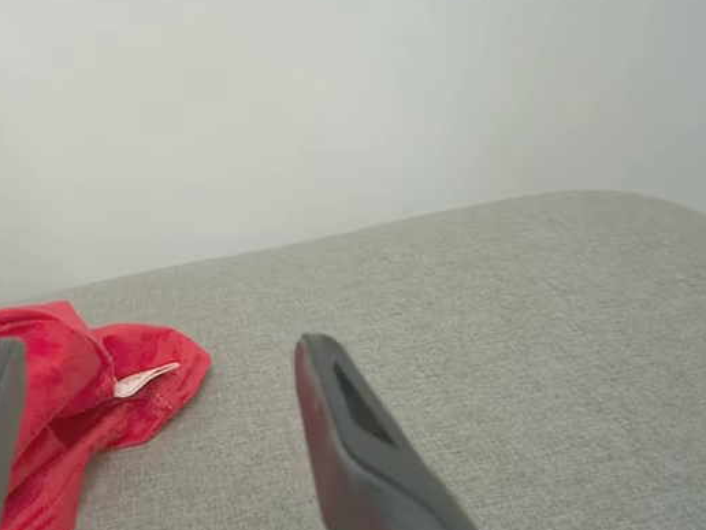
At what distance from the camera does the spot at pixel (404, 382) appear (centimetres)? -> About 29.8 centimetres.
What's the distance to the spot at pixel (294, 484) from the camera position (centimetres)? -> About 24.1 centimetres.
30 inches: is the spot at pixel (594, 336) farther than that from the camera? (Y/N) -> N.
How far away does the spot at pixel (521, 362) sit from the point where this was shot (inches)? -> About 12.2 inches.
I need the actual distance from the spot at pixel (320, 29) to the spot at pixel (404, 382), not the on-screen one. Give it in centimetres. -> About 37.1 centimetres.
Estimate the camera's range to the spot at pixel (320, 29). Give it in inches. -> About 22.6 inches.
